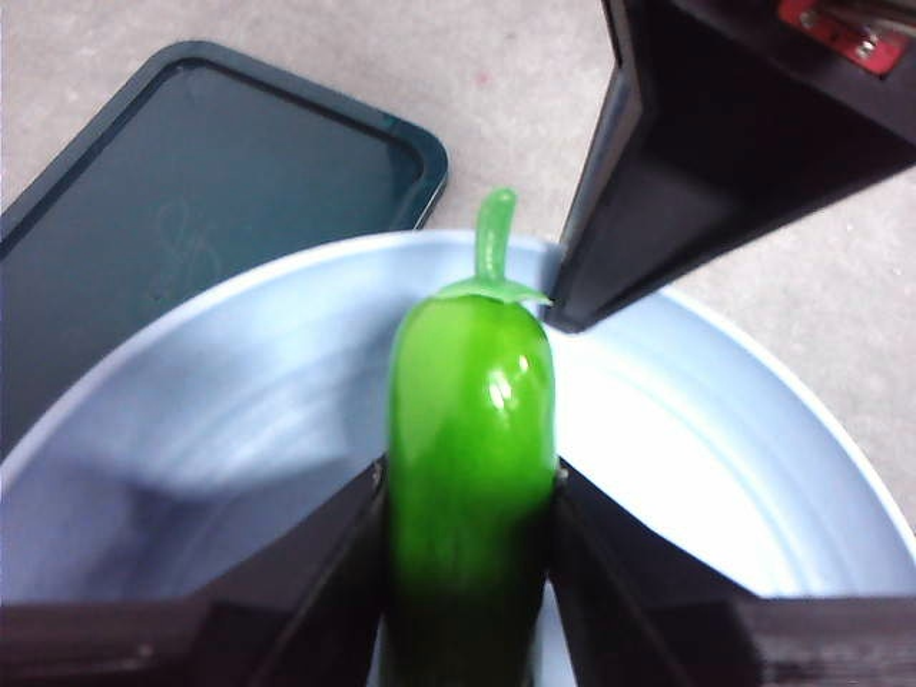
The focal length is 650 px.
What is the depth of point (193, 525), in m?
0.174
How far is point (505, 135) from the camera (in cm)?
33.8
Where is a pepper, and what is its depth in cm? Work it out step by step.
Position in the image: (473, 457)
Edges: (390, 436), (553, 440)
Apparent size = √((553 - 390)² + (440 - 436)²) = 163 px
Real size ≈ 2.8 cm
Depth = focal length · real size / apparent size = 650 · 2.8 / 163 = 11.2 cm
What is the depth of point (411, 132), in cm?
32.4
